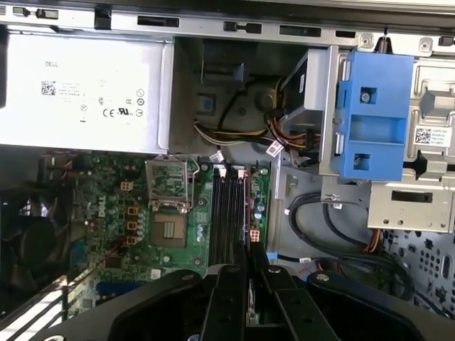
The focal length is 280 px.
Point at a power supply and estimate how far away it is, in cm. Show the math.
Position in the image: (78, 89)
Edges: (6, 88), (157, 98)
Apparent size = √((157 − 6)² + (98 − 88)²) = 151 px
True size ≈ 10.5 cm
Depth = focal length × true size ÷ apparent size = 280 × 10.5 ÷ 151 = 19.5 cm
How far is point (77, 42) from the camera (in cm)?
19.0
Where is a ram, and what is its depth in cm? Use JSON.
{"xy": [247, 213], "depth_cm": 33.4}
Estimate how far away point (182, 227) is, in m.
0.341
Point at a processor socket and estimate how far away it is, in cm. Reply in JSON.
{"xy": [168, 203], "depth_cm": 33.4}
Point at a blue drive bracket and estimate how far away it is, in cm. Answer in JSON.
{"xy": [373, 117], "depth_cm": 18.4}
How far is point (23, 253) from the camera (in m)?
0.227
